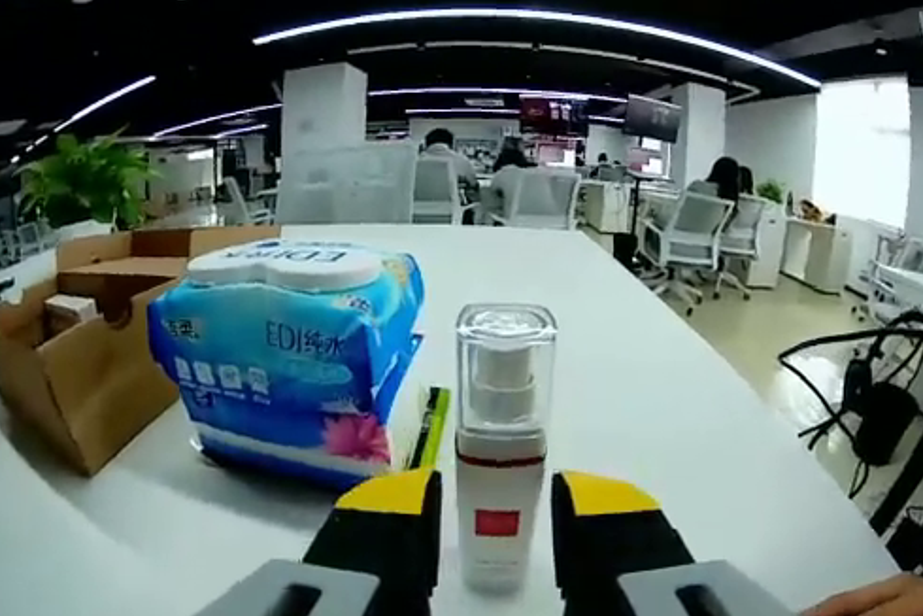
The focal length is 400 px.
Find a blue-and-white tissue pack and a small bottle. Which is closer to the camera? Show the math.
Blue-and-white tissue pack: pixel (285, 342), depth ≈ 15.6 cm
Small bottle: pixel (508, 339), depth ≈ 10.5 cm
Depths: 10.5 < 15.6
Answer: small bottle
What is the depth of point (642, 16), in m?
2.95
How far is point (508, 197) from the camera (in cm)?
251.2
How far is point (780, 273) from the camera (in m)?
3.56
